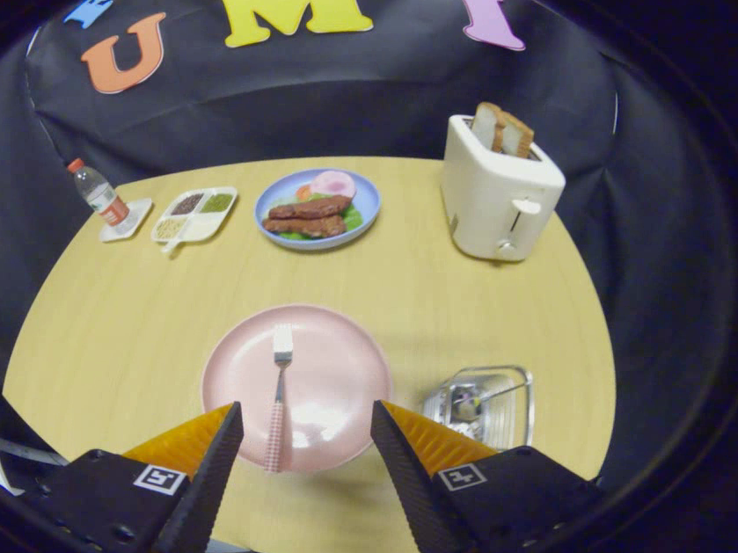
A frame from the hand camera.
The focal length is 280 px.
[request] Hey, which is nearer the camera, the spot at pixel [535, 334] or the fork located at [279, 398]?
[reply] fork located at [279, 398]
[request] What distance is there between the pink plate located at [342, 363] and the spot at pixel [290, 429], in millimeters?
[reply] 97
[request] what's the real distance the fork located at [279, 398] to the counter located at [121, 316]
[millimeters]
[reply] 290
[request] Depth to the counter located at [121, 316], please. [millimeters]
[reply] 296
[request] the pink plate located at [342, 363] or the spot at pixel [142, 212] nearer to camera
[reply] pink plate located at [342, 363]
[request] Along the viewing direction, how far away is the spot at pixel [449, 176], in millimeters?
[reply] 423
